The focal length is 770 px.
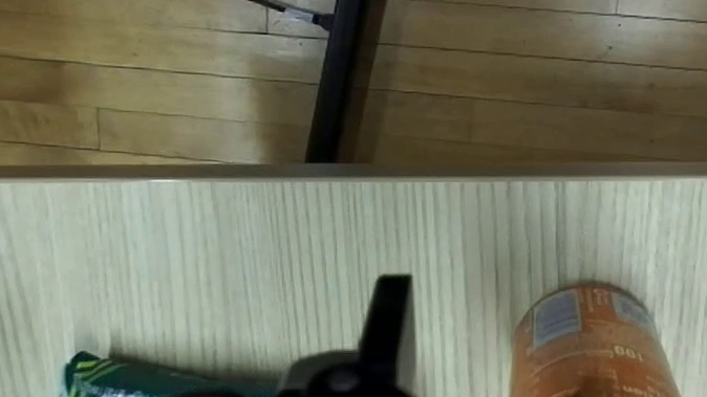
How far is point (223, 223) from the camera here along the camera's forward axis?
0.313 metres

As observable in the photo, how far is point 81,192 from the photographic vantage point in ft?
1.060

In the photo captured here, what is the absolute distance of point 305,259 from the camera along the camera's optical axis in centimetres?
30.9

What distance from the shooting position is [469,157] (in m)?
1.009

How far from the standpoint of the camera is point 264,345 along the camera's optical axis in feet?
1.055

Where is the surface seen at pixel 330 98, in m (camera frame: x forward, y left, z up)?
(0.987, 0.026, 0.126)

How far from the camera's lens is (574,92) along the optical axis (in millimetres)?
958

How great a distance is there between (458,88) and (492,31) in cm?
8.4

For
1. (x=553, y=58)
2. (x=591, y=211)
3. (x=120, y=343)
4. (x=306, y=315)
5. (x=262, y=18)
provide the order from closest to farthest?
(x=591, y=211) < (x=306, y=315) < (x=120, y=343) < (x=553, y=58) < (x=262, y=18)

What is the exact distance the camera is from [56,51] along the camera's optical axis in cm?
110.8

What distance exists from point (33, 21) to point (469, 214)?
0.969 metres

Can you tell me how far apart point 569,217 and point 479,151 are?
73.1cm

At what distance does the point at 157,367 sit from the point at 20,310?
0.202 feet

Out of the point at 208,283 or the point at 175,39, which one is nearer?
the point at 208,283

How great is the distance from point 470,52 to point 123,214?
2.381 ft

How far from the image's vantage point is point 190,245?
31.8 centimetres

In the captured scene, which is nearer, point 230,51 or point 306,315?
point 306,315

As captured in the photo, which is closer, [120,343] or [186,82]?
[120,343]

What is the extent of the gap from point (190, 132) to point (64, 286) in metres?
0.771

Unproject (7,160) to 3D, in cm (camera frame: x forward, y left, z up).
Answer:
(116.1, 47.3, 5.2)

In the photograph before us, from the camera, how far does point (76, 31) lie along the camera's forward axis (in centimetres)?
109.5

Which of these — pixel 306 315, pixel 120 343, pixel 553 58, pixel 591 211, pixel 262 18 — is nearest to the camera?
pixel 591 211

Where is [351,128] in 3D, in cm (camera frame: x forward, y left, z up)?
(103.8, 0.0, 9.4)
